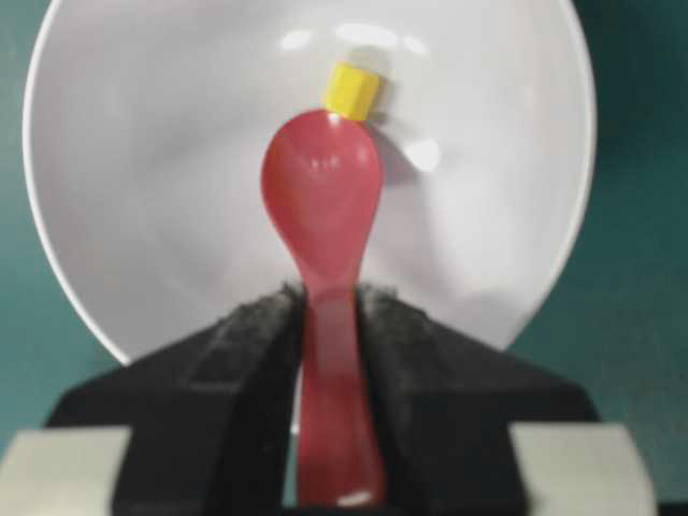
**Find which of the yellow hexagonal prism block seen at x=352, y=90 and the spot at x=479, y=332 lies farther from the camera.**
the yellow hexagonal prism block seen at x=352, y=90

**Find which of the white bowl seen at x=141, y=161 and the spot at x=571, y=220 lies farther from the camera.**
the white bowl seen at x=141, y=161

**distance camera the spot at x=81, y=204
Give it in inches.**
approx. 8 in

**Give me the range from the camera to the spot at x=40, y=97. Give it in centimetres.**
approx. 19 cm

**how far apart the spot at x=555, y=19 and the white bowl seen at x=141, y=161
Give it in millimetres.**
approx. 128 mm

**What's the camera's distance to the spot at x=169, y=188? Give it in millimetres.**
approx. 225 mm

